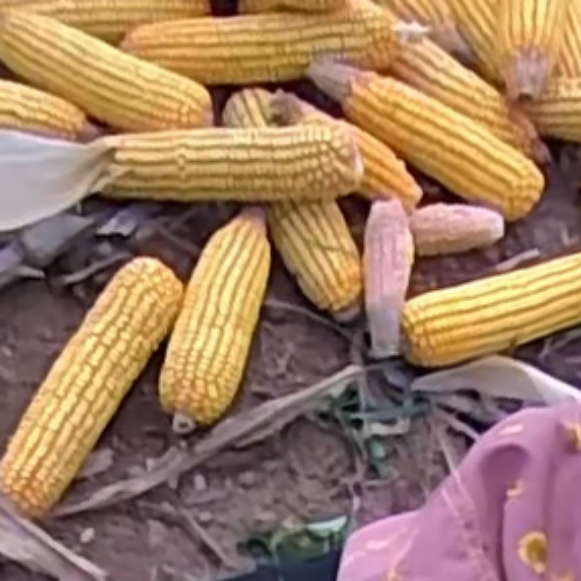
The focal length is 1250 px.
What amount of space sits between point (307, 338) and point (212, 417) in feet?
0.349

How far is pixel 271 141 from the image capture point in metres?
0.923

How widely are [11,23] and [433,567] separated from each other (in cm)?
82.3

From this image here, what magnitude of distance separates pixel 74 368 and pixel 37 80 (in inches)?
11.07

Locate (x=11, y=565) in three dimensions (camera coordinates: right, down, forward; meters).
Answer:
(-0.189, 0.186, 0.833)

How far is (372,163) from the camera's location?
95.6cm

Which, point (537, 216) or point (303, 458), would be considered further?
point (537, 216)

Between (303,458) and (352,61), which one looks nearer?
(303,458)

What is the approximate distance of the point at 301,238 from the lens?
0.942m

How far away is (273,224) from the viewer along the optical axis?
3.145ft

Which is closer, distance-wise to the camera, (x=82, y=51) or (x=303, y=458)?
(x=303, y=458)

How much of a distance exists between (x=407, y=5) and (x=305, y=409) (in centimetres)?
37.1

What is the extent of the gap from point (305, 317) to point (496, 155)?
20.5 centimetres

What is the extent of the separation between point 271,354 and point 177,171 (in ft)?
0.502

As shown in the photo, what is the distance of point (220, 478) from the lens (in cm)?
87.8

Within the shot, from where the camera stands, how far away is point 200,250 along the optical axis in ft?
3.142

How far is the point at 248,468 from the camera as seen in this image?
88.3cm

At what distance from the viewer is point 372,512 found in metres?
0.880

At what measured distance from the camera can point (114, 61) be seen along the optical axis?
0.997 m

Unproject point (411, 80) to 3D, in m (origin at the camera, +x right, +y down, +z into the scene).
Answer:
(0.097, -0.167, 1.018)

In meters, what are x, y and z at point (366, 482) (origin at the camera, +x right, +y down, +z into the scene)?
(0.055, 0.139, 0.896)
